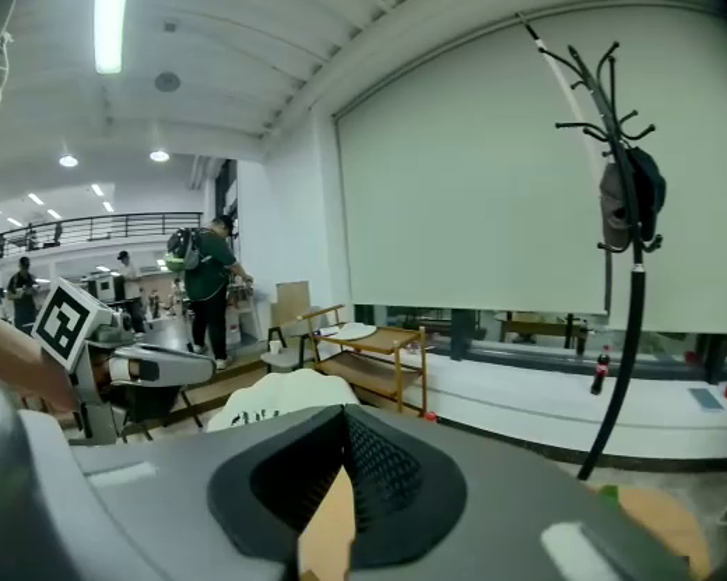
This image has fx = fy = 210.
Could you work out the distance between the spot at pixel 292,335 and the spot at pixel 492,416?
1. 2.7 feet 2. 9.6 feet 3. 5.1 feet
3
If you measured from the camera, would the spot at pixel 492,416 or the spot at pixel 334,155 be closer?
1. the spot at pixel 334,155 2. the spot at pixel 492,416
2
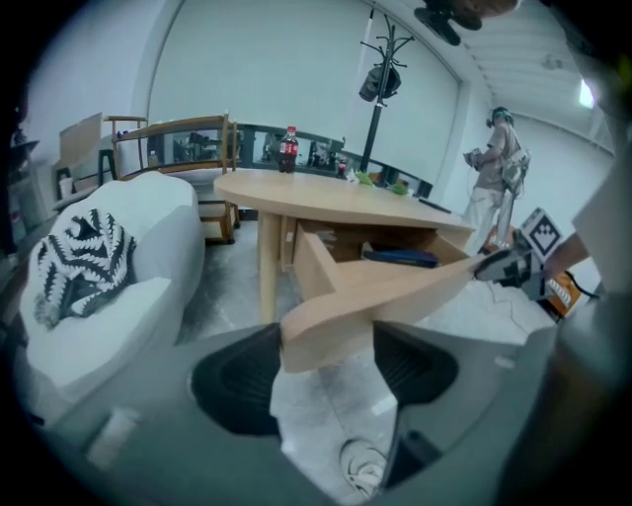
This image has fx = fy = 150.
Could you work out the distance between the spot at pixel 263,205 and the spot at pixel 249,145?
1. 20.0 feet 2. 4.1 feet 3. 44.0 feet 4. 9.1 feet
2
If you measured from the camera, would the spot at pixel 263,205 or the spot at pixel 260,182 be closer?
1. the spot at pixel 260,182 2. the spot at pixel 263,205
2
